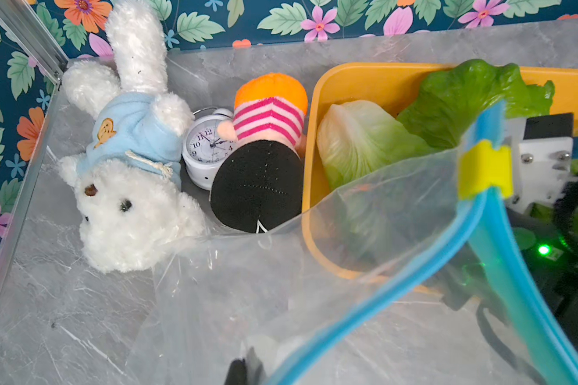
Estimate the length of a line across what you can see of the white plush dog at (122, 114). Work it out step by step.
Physical span ≈ 28.0 cm
Opposite edges: (111, 11), (140, 269)
Span in the image = √((140 − 111)² + (269 − 11)²) = 260 px
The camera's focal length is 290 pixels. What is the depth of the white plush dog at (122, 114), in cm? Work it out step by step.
Depth = focal length × physical span / span in the image = 290 × 28.0 / 260 = 31.2 cm
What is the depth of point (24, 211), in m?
0.43
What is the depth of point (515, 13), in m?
0.45
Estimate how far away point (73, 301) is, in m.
0.36
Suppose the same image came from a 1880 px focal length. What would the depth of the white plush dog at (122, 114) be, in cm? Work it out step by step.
Depth = focal length × physical span / span in the image = 1880 × 28.0 / 260 = 202.5 cm
